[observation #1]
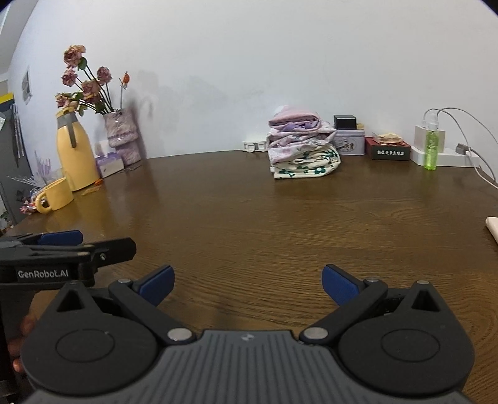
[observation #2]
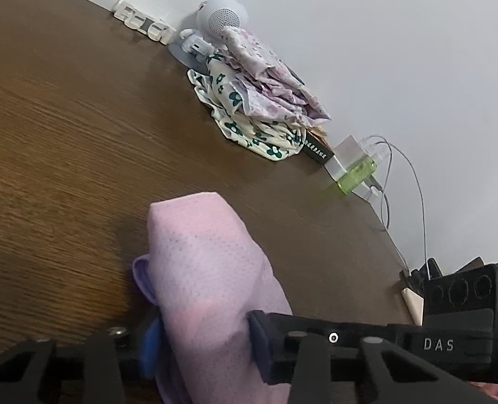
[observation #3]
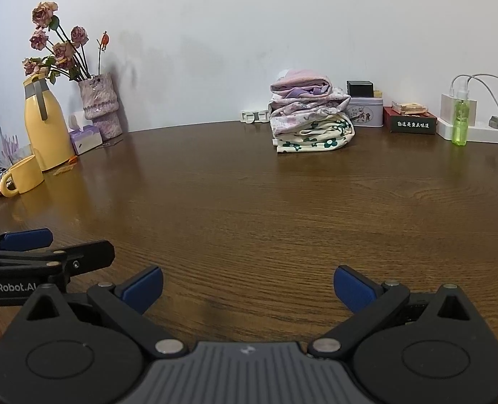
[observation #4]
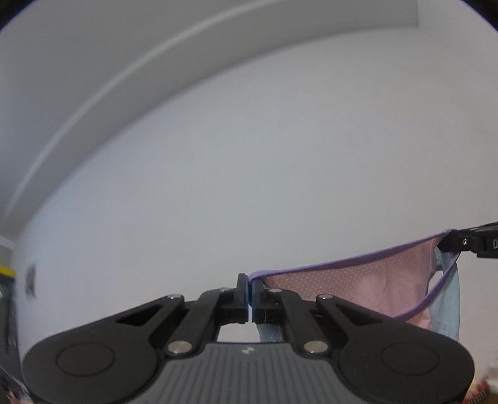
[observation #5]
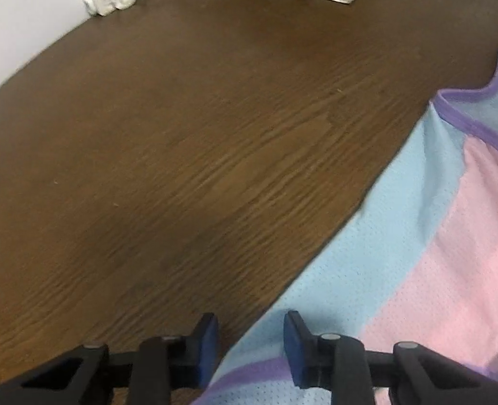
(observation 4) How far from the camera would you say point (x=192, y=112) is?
102.0 cm.

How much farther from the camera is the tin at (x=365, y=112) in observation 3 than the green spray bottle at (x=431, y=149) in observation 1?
13.4 cm.

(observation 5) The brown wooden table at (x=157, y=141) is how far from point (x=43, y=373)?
19.3 cm.

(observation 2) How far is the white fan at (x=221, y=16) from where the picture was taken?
47.0 cm.

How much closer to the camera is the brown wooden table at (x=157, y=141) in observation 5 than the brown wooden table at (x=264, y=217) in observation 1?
8.9 cm.

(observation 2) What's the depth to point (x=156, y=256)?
14.9 cm.

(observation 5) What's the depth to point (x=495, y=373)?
12.8 cm.

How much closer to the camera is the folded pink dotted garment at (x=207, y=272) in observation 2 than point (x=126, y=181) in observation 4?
91.5 cm.

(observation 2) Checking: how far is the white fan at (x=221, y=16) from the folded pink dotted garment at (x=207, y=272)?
45.1 cm.

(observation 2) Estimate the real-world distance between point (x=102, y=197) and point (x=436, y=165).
97.4 cm.

